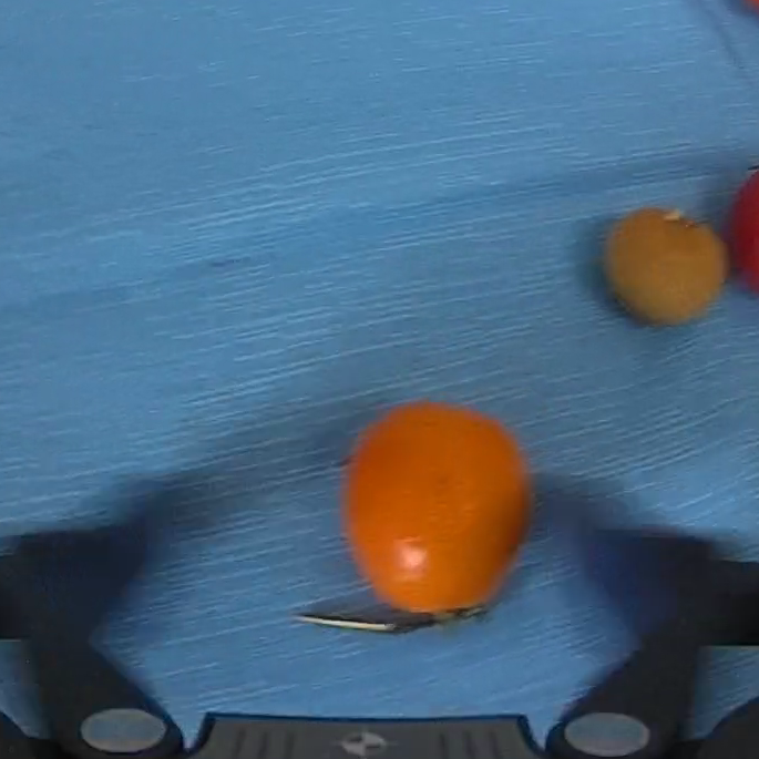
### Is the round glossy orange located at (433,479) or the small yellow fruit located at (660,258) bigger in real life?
The round glossy orange

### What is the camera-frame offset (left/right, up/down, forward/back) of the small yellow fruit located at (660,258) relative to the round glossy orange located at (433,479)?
2.1 in right, 1.6 in up, 1.4 in forward

